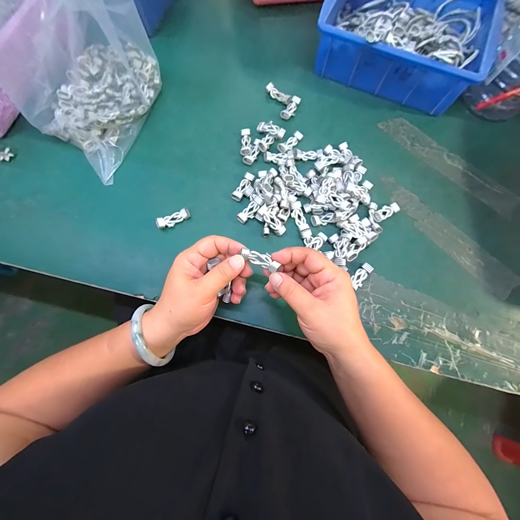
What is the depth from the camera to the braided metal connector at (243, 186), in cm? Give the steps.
Opposite edges: (254, 175), (236, 201)
Physical size across the view ≈ 4.5 cm
Size in pixels = √((254 - 236)² + (201 - 175)²) = 32 px
Focal length ≈ 240 px
Depth = focal length × physical size / size in pixels = 240 × 4.5 / 32 = 33.8 cm
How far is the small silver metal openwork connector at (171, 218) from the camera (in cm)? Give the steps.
Opposite edges: (156, 225), (189, 213)
Physical size across the view ≈ 4.9 cm
Size in pixels = √((189 - 156)² + (225 - 213)²) = 35 px
Depth = focal length × physical size / size in pixels = 240 × 4.9 / 35 = 33.6 cm
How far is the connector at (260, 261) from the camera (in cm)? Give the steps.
Opposite edges: (240, 250), (280, 268)
Physical size across the view ≈ 4.5 cm
Size in pixels = √((280 - 240)² + (268 - 250)²) = 44 px
Depth = focal length × physical size / size in pixels = 240 × 4.5 / 44 = 24.5 cm
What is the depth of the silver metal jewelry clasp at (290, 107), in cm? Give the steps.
Opposite edges: (299, 97), (283, 119)
Physical size across the view ≈ 4.4 cm
Size in pixels = √((299 - 283)² + (119 - 97)²) = 27 px
Depth = focal length × physical size / size in pixels = 240 × 4.4 / 27 = 39.1 cm
